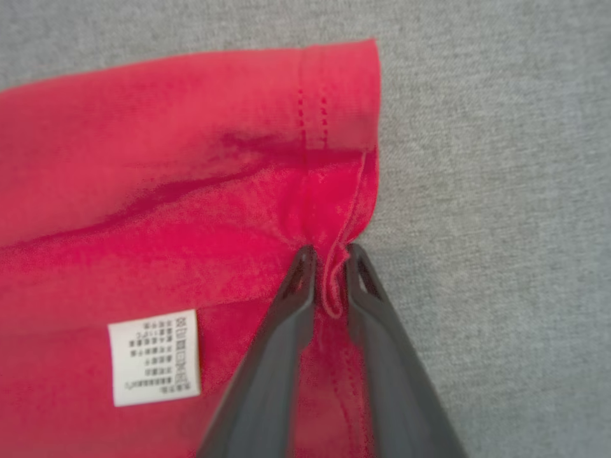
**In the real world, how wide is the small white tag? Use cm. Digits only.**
2.6

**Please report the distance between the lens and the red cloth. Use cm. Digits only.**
8.5

